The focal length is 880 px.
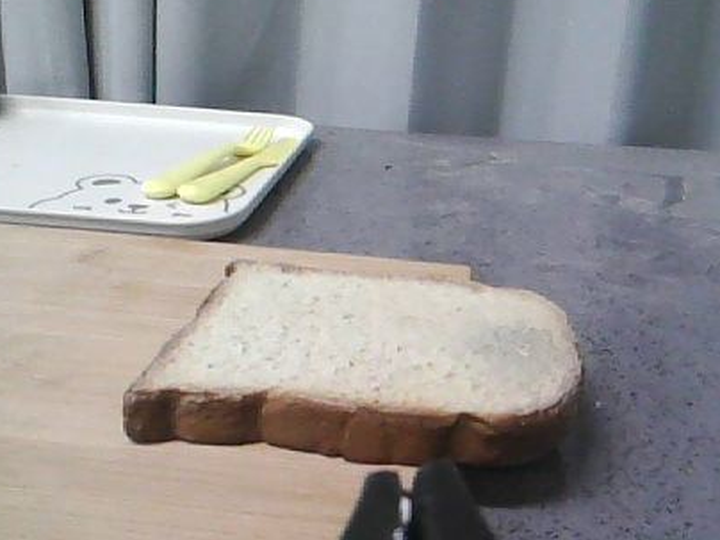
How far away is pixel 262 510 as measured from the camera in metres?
0.24

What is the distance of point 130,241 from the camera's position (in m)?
0.42

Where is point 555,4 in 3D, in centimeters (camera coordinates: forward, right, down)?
(71.8, 15.9, -21.6)

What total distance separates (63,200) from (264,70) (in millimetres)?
317

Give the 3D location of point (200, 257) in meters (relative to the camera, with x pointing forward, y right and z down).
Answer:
(0.408, -0.073, -0.006)

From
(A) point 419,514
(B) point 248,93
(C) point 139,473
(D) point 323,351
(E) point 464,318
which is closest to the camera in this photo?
(A) point 419,514

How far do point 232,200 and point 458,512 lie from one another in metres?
0.45

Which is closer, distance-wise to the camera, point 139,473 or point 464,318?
point 139,473

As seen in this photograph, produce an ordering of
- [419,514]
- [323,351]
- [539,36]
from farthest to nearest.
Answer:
[539,36]
[323,351]
[419,514]

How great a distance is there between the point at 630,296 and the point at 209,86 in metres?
0.47

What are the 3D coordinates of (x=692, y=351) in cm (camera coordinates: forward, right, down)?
(37.0, 14.2, 3.5)

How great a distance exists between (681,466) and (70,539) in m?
0.19

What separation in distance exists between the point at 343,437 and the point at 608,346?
0.525 feet

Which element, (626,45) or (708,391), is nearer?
(708,391)

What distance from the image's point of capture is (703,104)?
0.73 meters

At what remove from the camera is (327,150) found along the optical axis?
67.1 cm

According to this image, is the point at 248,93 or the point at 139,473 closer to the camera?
the point at 139,473

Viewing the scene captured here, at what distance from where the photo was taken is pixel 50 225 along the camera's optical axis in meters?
0.47

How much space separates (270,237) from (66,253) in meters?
0.12

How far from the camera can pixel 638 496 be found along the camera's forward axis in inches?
10.77

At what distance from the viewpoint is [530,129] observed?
75.8cm

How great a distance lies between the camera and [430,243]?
0.49 metres

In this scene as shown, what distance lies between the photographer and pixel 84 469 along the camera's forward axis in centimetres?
25.4
